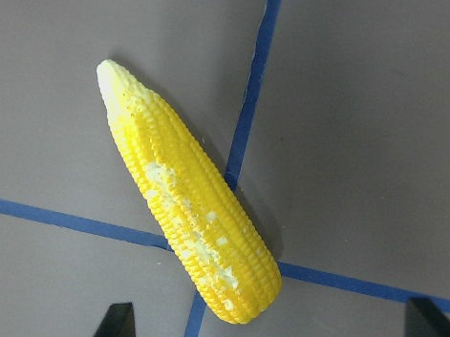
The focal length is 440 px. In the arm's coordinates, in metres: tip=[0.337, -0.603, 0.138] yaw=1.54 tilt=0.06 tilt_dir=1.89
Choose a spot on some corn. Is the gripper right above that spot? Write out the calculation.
Corn: at (215, 241)
Going straight down, the gripper lands at: (242, 224)
Offset right in the picture ~ -0.018 m
Offset up in the picture ~ -0.008 m
Picture right, in the arm's axes = (cos(yaw), sin(yaw)) = (cos(1.54), sin(1.54)) = (0.031, 1.000)
Picture up, in the arm's axes = (-sin(yaw), cos(yaw)) = (-1.000, 0.031)
Move = offset right * picture right + offset up * picture up = -0.018 * (0.031, 1.000) + (-0.008) * (-1.000, 0.031) = (0.007, -0.018) m
Goal = tip + move = (0.337, -0.603) + (0.007, -0.018) = (0.344, -0.621) m
Distance to move = sqrt(0.007**2 + (-0.018)**2) = 0.019 m
Lined up (within 0.02 m)? 0.019 < 0.02, so yes
